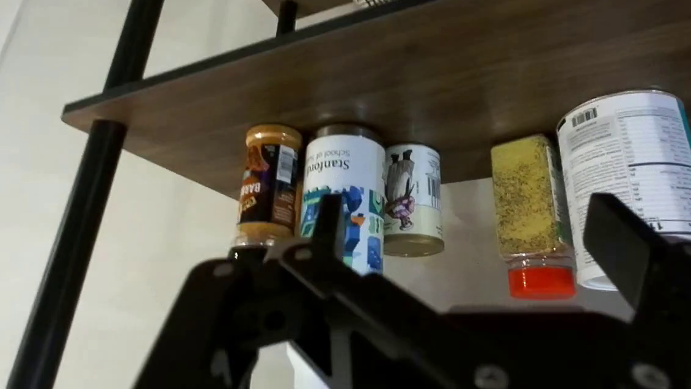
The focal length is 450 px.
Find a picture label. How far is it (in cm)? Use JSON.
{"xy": [413, 194], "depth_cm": 43.2}
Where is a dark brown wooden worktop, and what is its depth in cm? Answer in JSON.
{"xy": [431, 82], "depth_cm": 35.3}
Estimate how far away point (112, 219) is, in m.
0.92
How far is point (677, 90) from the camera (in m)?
0.36
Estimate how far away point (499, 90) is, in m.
0.36
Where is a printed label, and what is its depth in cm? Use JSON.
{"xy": [638, 180], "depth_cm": 32.8}
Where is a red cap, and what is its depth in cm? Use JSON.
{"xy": [542, 282], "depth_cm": 37.8}
